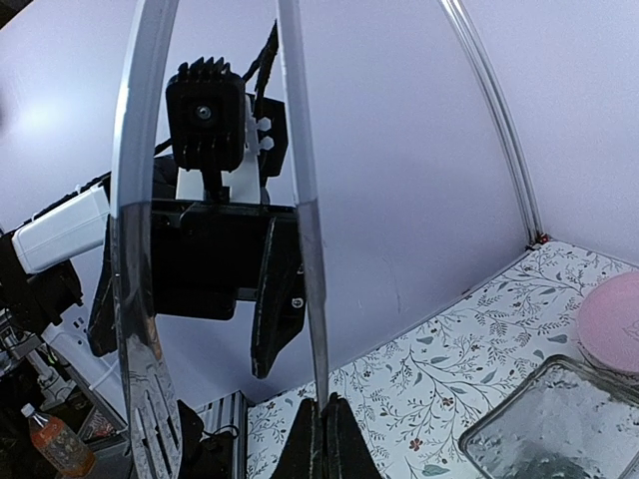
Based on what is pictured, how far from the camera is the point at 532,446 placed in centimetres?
27.3

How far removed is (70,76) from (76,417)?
1.124 metres

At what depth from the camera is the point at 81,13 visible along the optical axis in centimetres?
43.3

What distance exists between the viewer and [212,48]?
499 mm

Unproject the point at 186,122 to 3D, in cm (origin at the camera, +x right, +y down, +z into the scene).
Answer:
(-6.3, -5.4, 14.6)

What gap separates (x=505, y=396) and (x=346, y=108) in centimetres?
50.9

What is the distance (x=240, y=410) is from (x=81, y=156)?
1.834 ft

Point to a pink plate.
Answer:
(614, 324)

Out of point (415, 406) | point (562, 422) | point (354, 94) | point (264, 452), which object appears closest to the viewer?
point (562, 422)

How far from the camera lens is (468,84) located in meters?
0.588

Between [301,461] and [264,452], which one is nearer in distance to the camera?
[301,461]

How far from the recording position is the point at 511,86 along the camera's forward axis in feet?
1.764

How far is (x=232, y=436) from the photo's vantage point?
505 millimetres

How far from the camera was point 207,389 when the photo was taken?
636mm

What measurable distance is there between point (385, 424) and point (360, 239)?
1.060ft

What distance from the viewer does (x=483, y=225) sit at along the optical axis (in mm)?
652

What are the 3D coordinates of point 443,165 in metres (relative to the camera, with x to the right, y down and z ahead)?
(0.236, -0.138, 0.613)

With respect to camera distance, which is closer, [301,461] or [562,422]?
[301,461]
